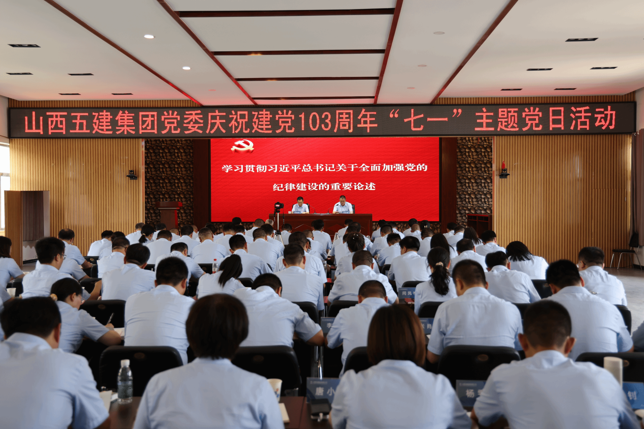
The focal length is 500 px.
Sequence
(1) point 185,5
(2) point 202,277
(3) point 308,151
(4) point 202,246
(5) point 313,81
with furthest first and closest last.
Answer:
(3) point 308,151
(5) point 313,81
(4) point 202,246
(1) point 185,5
(2) point 202,277

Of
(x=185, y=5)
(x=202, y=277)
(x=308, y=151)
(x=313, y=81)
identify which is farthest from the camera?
(x=308, y=151)

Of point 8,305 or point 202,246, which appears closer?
point 8,305

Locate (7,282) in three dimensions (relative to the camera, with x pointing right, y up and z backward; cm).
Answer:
(-321, -69, -514)

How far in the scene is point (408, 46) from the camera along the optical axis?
22.4 feet

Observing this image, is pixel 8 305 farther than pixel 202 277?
No

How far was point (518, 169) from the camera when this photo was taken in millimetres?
10914

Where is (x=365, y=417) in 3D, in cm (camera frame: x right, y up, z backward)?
(14, -68, -168)

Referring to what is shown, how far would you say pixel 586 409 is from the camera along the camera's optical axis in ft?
5.32

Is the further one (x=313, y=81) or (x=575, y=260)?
(x=575, y=260)

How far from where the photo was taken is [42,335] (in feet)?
6.32

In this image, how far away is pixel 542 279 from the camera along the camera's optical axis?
16.9 feet

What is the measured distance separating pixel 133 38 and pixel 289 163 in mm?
7700

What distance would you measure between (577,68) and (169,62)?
6518 mm

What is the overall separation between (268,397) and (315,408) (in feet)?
1.48

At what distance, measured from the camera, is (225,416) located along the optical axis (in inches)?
63.2

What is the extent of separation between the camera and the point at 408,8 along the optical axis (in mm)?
5504

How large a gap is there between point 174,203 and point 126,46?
6.74m

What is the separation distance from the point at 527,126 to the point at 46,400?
994cm

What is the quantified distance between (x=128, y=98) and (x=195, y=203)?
4.46 meters

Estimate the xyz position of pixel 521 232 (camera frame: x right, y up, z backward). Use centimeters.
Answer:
(436, -40, -1100)

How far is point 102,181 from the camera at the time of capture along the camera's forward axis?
11.4 m

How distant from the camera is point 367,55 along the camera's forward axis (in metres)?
7.26
